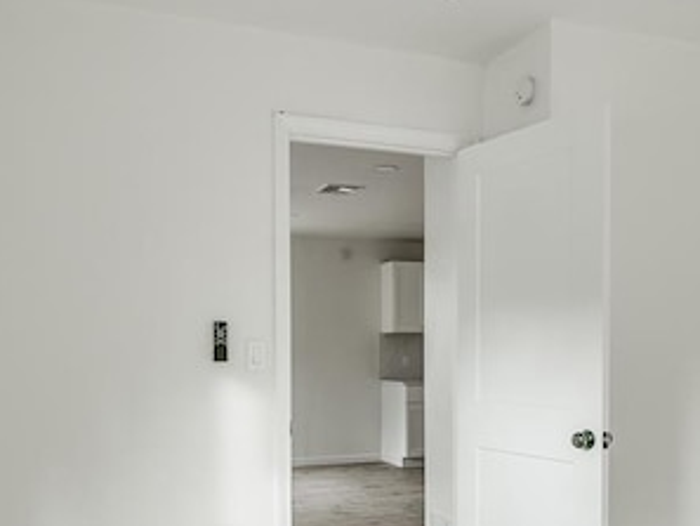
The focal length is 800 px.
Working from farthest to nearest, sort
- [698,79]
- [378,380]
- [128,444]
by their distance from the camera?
[378,380], [698,79], [128,444]

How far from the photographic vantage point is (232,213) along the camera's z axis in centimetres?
314

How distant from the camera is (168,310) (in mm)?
3009

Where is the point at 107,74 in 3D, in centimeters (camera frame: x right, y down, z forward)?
(-88, -67, 303)

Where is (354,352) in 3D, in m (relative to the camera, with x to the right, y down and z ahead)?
(0.06, 1.01, 8.81)

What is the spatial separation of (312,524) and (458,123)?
3.27 m

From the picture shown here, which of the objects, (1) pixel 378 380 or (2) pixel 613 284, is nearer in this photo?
(2) pixel 613 284

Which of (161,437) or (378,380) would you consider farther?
(378,380)

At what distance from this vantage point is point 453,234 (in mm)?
3735

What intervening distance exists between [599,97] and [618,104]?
0.29 ft

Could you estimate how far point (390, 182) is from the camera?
6.01 meters

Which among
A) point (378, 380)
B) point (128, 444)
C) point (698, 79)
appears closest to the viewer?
point (128, 444)

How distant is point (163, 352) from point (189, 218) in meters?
0.52

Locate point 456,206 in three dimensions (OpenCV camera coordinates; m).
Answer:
(0.46, -0.23, 3.52)

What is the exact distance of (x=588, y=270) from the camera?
110 inches

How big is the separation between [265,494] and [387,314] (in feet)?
18.6

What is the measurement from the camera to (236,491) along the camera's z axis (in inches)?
119

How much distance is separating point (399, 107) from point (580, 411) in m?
1.49

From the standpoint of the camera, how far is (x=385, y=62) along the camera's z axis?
11.3 feet

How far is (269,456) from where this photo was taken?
309 cm

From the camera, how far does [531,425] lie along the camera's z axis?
118 inches

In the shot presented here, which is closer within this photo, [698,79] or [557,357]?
[557,357]

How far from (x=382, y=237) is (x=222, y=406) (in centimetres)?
598
